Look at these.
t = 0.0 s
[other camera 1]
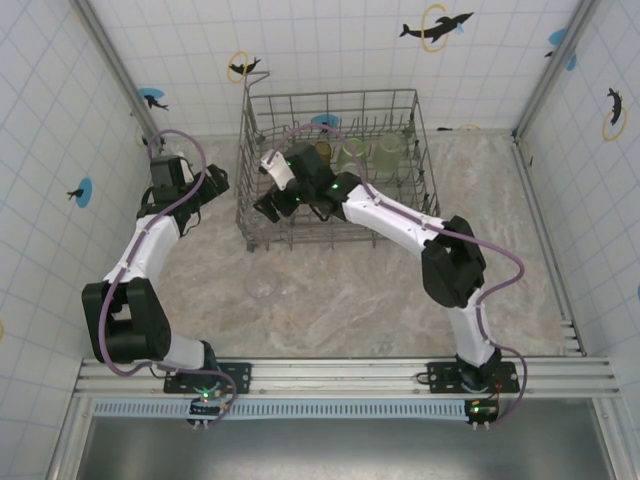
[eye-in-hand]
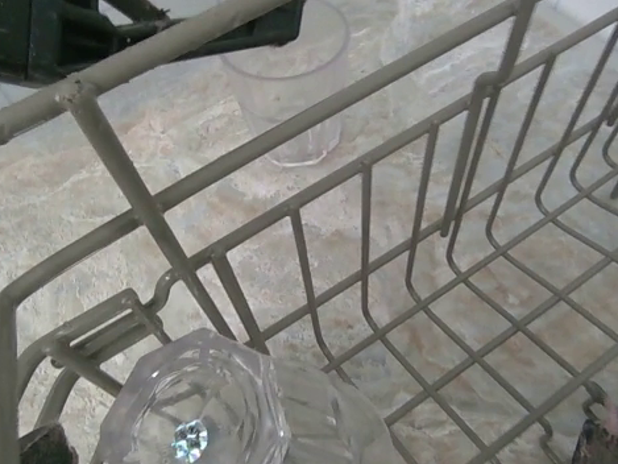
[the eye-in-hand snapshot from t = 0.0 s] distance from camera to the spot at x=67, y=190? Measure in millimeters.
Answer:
392
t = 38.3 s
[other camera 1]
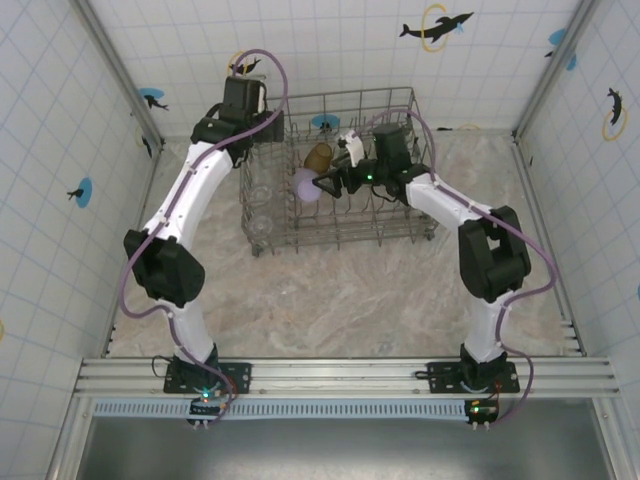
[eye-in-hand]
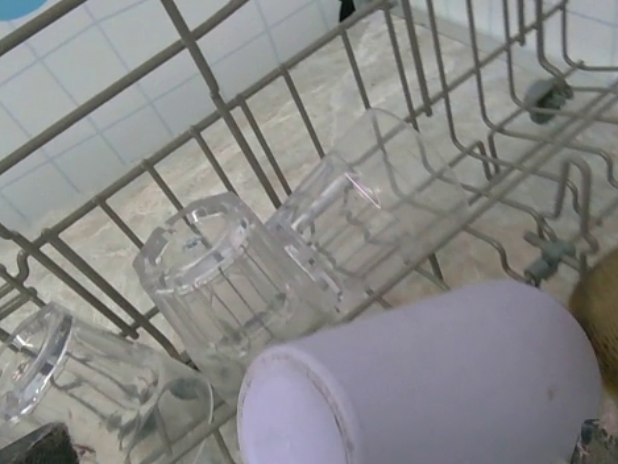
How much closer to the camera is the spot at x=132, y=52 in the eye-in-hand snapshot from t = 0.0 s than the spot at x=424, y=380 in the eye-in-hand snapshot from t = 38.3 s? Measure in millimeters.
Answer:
63
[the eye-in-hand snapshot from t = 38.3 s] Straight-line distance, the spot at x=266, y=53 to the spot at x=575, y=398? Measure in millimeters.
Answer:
584
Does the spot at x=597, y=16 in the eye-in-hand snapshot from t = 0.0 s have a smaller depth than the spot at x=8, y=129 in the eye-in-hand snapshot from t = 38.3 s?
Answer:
yes
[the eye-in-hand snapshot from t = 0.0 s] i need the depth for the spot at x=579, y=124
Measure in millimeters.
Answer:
387
